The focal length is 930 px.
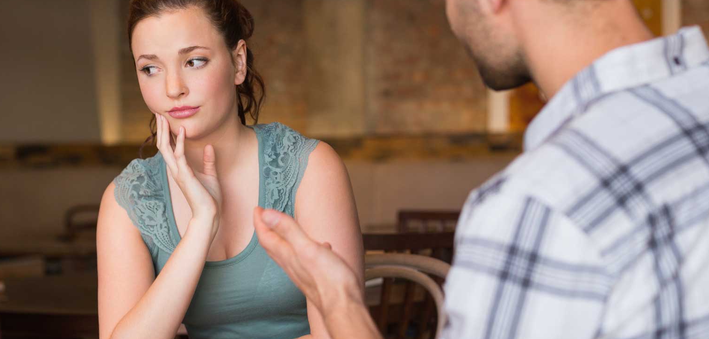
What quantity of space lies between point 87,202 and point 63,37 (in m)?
1.20

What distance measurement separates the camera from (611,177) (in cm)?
77

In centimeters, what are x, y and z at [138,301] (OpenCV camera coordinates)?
(-36, 22, 151)

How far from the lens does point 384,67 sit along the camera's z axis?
602cm

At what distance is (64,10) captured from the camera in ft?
20.6

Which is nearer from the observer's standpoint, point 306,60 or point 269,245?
point 269,245

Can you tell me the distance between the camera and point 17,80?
5.77m

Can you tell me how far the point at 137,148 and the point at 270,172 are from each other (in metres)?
4.44

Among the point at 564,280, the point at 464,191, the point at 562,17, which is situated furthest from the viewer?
the point at 464,191

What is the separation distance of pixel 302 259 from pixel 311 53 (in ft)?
18.2

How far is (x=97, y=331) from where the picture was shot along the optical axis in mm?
2099

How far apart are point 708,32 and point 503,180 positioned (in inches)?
230

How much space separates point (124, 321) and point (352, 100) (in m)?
4.67

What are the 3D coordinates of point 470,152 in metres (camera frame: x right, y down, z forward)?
(0.74, -0.11, 5.95)

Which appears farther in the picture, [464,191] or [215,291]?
[464,191]

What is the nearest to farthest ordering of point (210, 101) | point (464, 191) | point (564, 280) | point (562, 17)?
point (564, 280) < point (562, 17) < point (210, 101) < point (464, 191)

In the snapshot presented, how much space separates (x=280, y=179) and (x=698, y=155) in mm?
1000

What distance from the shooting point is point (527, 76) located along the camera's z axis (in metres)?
0.94

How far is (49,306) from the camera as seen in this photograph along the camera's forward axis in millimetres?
2358

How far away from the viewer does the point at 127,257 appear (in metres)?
1.56

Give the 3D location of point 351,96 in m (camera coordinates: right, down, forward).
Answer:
(-0.02, -0.48, 6.06)

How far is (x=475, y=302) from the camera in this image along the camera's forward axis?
78 cm

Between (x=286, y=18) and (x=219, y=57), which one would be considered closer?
(x=219, y=57)
